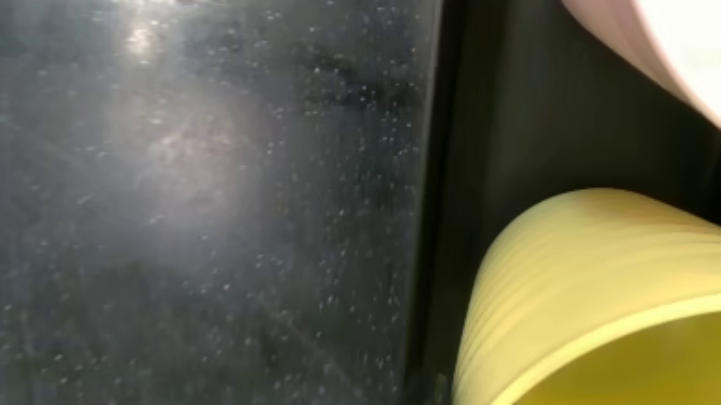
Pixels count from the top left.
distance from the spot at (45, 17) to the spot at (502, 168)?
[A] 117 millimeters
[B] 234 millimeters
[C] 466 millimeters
[A]
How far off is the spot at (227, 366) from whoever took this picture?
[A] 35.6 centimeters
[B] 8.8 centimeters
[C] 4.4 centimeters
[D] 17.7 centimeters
[D]
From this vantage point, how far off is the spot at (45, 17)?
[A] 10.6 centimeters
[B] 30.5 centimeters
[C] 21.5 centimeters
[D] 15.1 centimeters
[D]
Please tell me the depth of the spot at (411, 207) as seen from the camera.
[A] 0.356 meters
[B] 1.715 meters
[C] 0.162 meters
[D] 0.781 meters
[C]
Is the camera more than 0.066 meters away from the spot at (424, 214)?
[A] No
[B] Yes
[B]
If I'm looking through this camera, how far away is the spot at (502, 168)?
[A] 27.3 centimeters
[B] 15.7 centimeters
[B]
